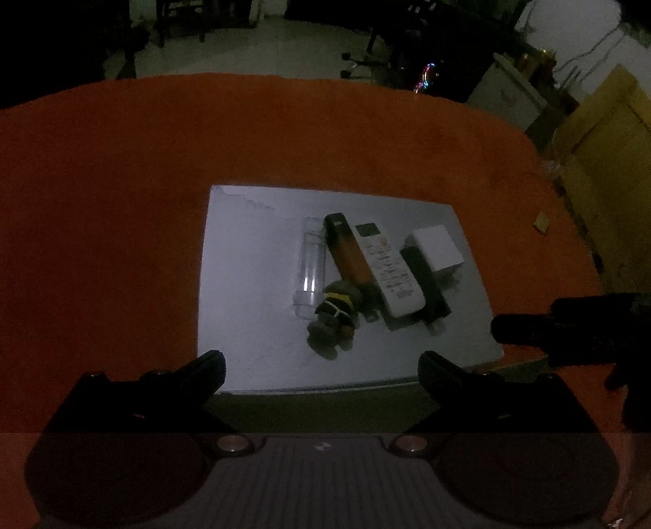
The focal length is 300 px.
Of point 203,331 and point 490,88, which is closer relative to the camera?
point 203,331

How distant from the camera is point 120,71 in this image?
96.4 cm

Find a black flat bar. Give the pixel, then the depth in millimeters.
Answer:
(427,285), 328 millimeters

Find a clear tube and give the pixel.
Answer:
[310, 264]

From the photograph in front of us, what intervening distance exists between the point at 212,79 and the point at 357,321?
60.1 centimetres

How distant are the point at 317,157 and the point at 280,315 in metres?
0.286

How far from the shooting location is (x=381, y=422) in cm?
29.5

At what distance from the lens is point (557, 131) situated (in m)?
0.680

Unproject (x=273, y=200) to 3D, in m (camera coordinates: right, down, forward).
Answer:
(-0.059, -0.106, 0.360)

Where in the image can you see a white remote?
[390,272]

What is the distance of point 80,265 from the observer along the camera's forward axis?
29.8cm

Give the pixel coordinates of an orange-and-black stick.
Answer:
(350, 256)

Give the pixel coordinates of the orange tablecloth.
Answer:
(122, 203)

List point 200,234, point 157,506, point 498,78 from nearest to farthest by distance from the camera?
point 157,506 < point 200,234 < point 498,78

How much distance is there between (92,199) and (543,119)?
1.247 metres

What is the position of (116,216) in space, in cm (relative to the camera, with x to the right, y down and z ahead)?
(-28.0, -9.6, 33.7)

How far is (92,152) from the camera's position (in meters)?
0.374

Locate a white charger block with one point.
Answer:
[437,248]

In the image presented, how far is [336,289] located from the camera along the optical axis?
295mm

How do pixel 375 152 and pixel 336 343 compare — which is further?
pixel 375 152

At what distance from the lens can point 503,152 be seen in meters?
0.626

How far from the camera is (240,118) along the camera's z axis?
0.467 meters

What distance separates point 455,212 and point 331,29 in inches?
106.10
